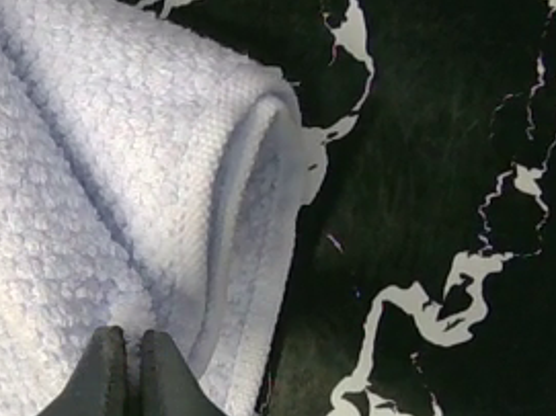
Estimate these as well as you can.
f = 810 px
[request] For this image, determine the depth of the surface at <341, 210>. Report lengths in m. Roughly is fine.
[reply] 0.18 m
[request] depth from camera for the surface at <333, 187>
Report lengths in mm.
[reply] 175 mm
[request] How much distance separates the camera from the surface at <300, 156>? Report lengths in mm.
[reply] 173 mm
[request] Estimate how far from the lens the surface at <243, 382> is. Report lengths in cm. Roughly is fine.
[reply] 18 cm
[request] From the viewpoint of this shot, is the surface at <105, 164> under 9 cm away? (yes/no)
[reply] No
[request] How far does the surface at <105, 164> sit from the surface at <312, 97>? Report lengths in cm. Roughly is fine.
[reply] 5 cm
